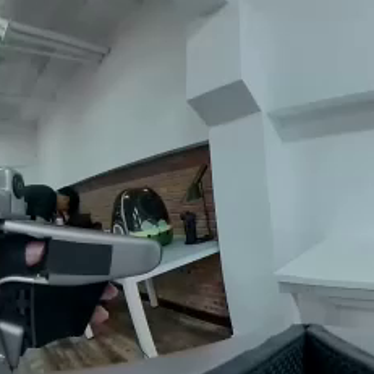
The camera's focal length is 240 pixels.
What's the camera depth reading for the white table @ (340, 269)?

about 67.8 centimetres

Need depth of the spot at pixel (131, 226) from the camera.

about 160.8 centimetres

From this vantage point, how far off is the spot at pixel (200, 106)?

about 145.1 centimetres

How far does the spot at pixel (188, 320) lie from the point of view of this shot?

about 211.1 centimetres

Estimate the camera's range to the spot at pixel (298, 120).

about 127.1 centimetres

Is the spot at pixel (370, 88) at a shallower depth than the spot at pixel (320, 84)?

yes

